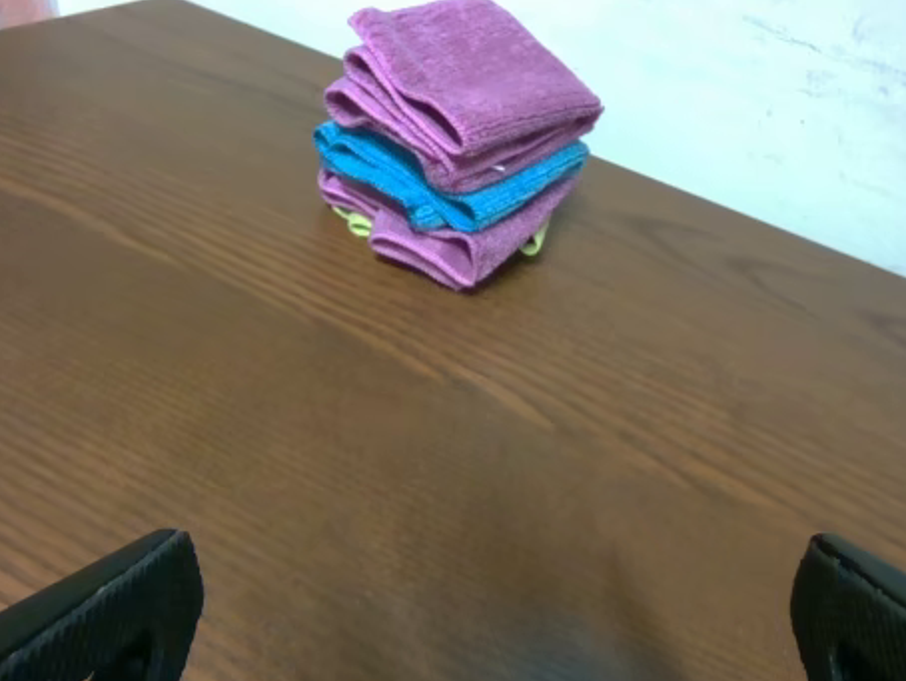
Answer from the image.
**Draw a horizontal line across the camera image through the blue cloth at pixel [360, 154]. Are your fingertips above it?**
No

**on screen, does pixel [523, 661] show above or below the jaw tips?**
Below

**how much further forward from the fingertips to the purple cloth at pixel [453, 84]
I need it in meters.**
0.304 metres

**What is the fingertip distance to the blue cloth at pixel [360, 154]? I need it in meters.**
0.310 metres

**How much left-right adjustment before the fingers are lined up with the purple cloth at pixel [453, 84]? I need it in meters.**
Left: 0.021 metres

